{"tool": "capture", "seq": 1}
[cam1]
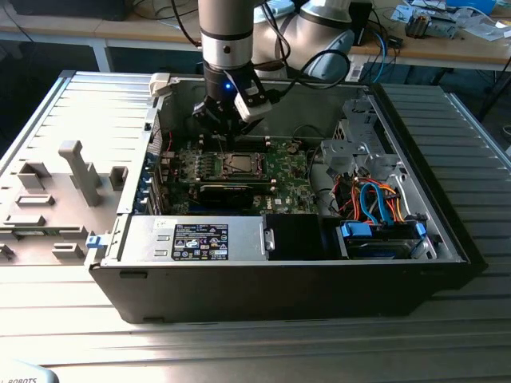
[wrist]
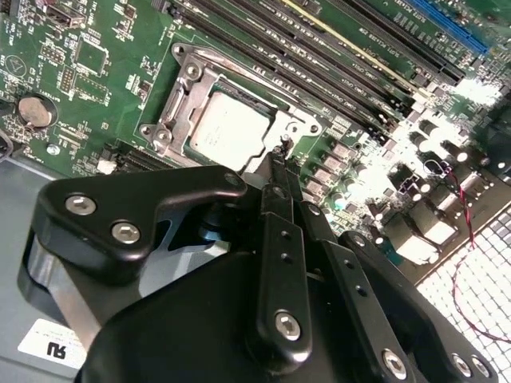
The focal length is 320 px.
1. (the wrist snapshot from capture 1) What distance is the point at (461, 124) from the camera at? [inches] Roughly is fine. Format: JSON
{"answer_in": 8}
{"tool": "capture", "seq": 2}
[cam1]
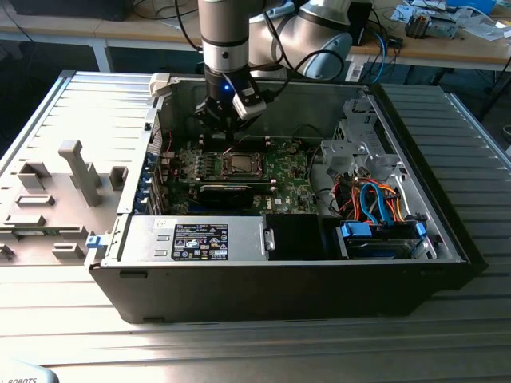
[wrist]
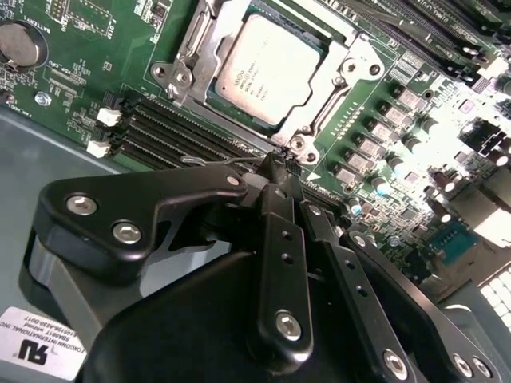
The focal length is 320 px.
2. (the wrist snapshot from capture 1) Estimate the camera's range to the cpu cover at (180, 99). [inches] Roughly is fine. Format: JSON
{"answer_in": 8}
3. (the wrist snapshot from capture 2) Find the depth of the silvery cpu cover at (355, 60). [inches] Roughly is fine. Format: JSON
{"answer_in": 6}
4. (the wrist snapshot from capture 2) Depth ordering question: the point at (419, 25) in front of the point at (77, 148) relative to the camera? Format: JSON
{"answer": true}
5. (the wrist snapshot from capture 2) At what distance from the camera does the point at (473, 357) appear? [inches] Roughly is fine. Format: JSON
{"answer_in": 3}
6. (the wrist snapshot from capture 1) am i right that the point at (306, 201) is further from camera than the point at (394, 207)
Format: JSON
{"answer": false}
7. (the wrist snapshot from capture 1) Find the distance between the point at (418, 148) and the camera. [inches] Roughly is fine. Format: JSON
{"answer_in": 8}
